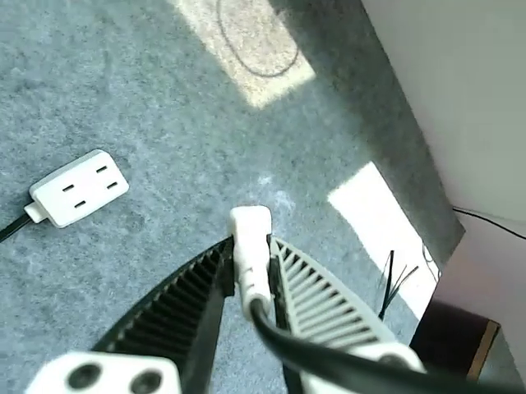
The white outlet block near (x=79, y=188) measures 3.2 cm across.
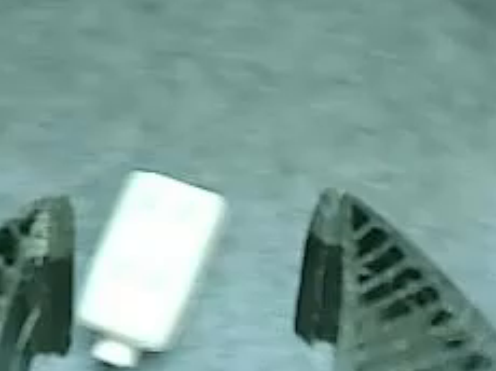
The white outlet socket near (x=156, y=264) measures 3.4 cm across.
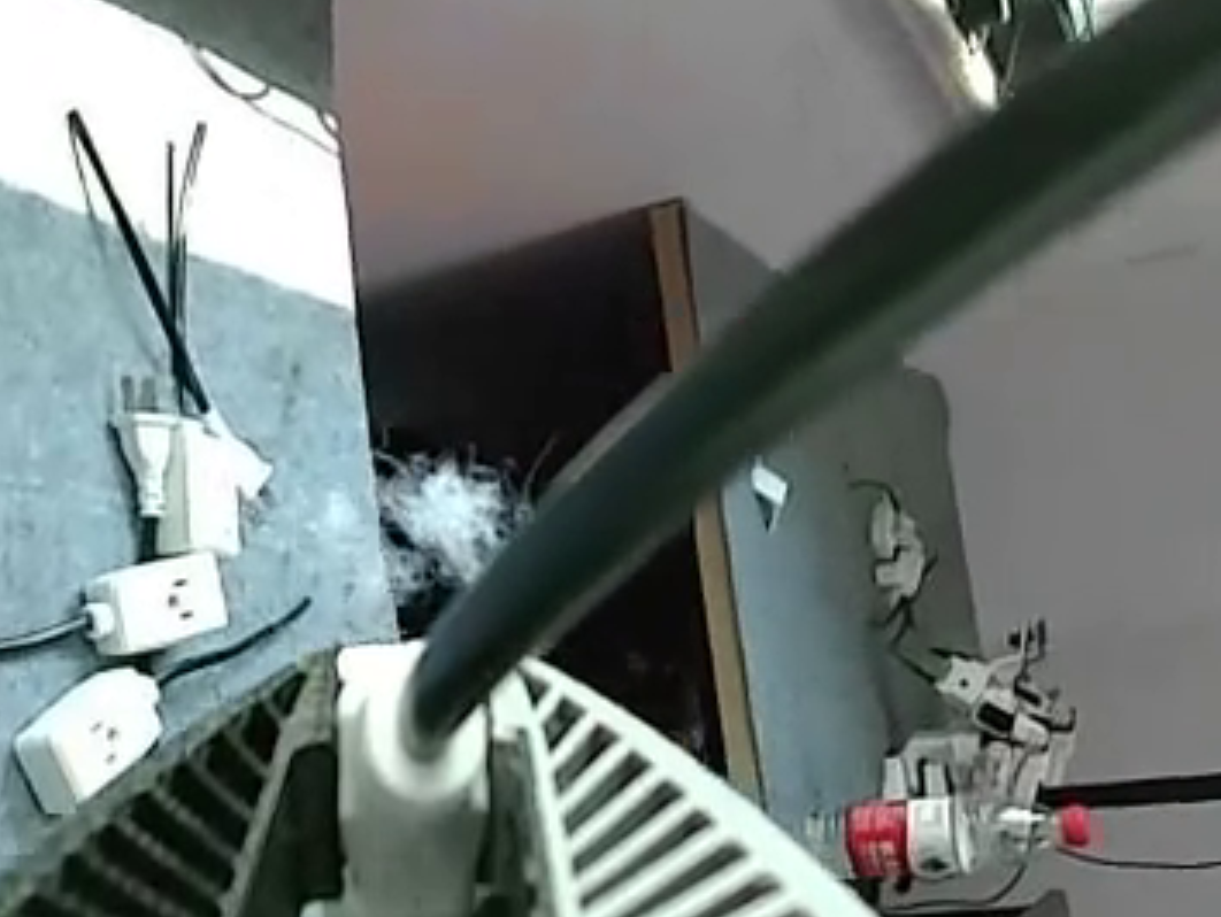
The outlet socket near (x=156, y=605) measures 3.1 cm across.
